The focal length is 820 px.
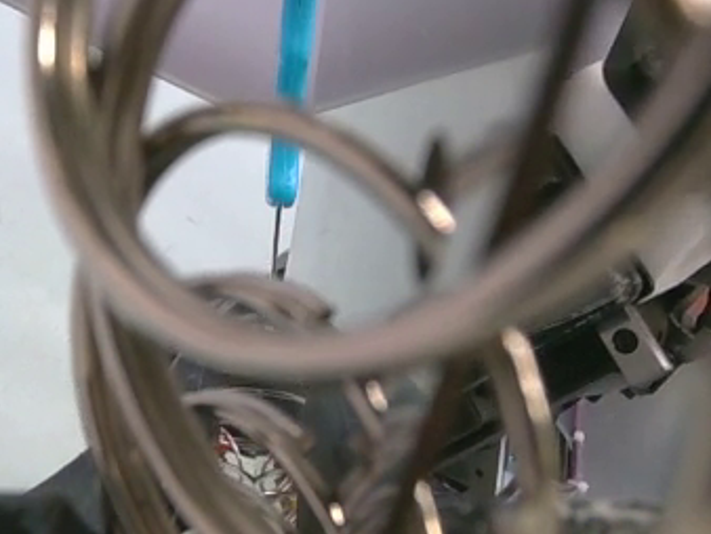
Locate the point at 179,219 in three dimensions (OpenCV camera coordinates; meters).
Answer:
(-0.150, -0.040, 0.688)

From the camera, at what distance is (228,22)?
835 millimetres

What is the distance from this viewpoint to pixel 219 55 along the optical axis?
2.812 ft

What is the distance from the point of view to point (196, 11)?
833mm

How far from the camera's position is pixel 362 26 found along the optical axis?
817 millimetres

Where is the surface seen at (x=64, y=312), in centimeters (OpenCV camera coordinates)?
(-21.1, 3.3, 57.4)

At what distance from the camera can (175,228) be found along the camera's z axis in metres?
0.678

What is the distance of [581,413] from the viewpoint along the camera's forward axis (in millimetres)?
727

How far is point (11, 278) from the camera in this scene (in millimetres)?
575

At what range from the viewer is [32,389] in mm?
523

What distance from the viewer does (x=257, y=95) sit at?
2.882 feet
